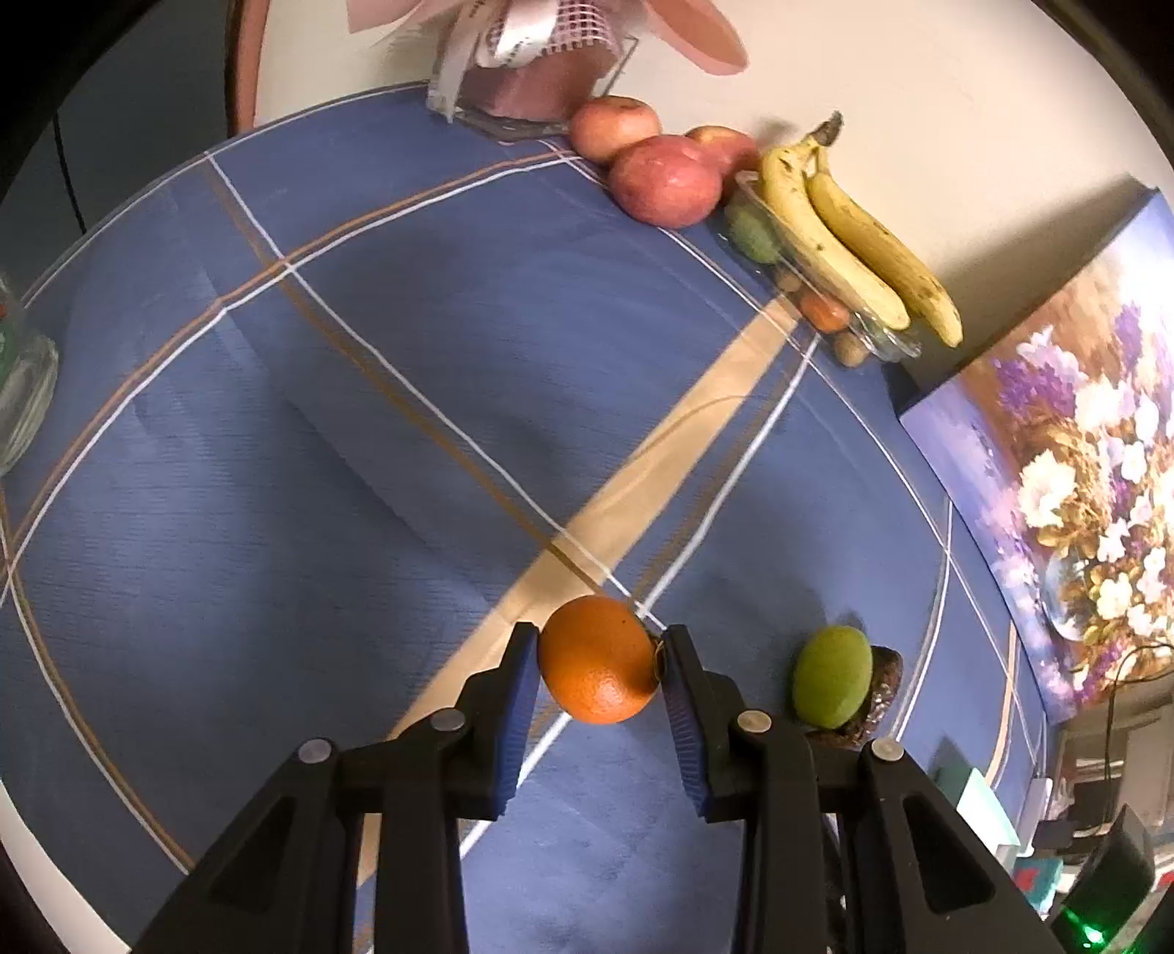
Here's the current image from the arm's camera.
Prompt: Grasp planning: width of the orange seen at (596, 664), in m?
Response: Somewhere near 0.03 m.

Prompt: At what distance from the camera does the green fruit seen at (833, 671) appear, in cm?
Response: It's about 17 cm away.

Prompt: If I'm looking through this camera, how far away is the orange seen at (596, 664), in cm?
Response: It's about 11 cm away.

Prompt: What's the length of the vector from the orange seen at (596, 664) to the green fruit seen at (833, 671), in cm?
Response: I get 13 cm.

